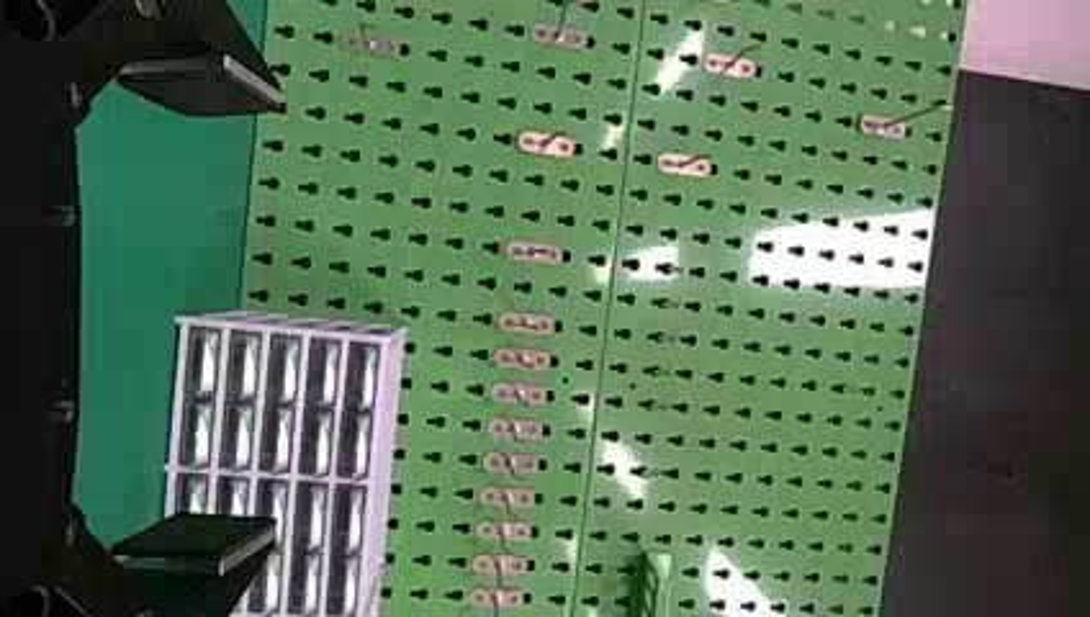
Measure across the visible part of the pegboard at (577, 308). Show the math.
Real size ≈ 95.9 cm
Edges: (263, 308), (921, 308)
Size in the image = 921 − 263 = 658 px
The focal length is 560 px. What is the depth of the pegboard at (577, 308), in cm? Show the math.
Distance = focal length × real size / size in the image = 560 × 95.9 / 658 = 81.6 cm
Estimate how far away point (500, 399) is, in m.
0.778
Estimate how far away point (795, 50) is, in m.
0.804
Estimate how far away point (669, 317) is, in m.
0.801
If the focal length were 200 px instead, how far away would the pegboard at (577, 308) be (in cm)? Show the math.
Distance = focal length × real size / size in the image = 200 × 95.9 / 658 = 29.1 cm
